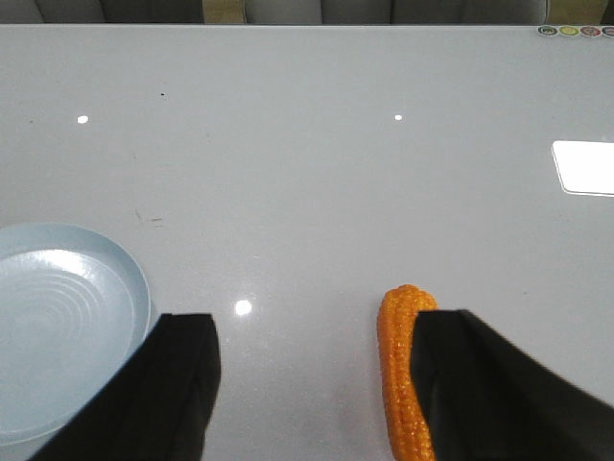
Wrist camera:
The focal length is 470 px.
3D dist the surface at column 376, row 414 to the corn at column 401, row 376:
4.3 cm
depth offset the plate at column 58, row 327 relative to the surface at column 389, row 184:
-9.0 cm
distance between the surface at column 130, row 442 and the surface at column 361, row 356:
31.6 cm
